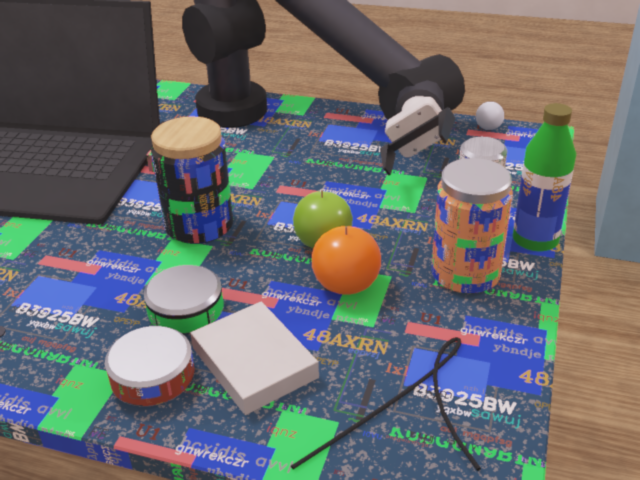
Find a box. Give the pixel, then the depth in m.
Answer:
(254, 357), 0.774 m

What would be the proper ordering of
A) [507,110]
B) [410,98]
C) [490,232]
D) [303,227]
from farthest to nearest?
[507,110], [410,98], [303,227], [490,232]

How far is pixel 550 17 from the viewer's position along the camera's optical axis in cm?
362.9

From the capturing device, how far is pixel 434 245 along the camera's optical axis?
34.63 inches

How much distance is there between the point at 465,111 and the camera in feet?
9.46

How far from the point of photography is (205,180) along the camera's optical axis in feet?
3.01

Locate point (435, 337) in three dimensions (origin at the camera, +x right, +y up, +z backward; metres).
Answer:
(0.124, -0.104, -0.826)

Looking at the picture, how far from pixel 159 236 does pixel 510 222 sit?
451 millimetres

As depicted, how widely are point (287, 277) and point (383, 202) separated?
20.0 centimetres

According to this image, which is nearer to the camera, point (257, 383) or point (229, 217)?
point (257, 383)

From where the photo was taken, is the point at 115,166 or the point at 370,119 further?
the point at 370,119

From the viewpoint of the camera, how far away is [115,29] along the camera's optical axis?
1.11 metres

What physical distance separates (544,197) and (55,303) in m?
0.58

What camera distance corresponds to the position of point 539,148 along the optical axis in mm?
875

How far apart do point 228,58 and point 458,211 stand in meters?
0.52

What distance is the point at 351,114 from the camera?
1.25 metres

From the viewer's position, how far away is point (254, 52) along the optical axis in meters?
3.38

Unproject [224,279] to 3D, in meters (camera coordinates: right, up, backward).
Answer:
(-0.113, -0.047, -0.914)
